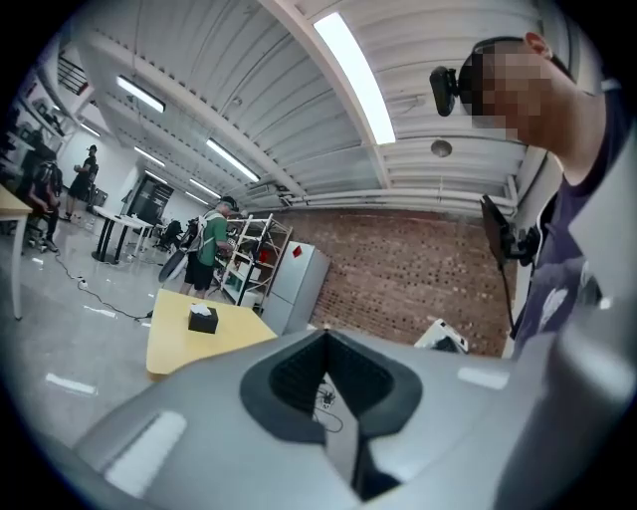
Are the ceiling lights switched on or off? Switched on.
How far away does pixel (386, 239) sit from the point where this was shot? 2.15 meters.
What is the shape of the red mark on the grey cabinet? The red mark is diamond-shaped.
Distance of pixel (367, 206) from camera < 3.6 meters? (Y/N) Y.
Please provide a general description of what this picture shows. The picture shows a fisheye view of a large indoor workspace with a gripper in the foreground, several people, tables, shelving, a brick wall and a white ceiling with bright lights.
What is the distance between the camera and pixel (276, 141)? 2.09 meters.
Would you say the box at (203, 319) or pixel (437, 169) is farther from the camera? Pixel (437, 169).
